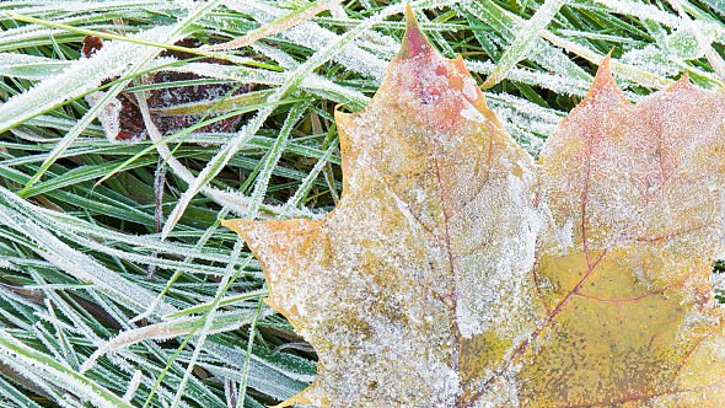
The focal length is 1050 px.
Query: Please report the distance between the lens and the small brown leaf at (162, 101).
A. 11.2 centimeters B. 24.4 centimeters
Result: B
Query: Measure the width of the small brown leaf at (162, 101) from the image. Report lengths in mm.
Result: 19 millimeters
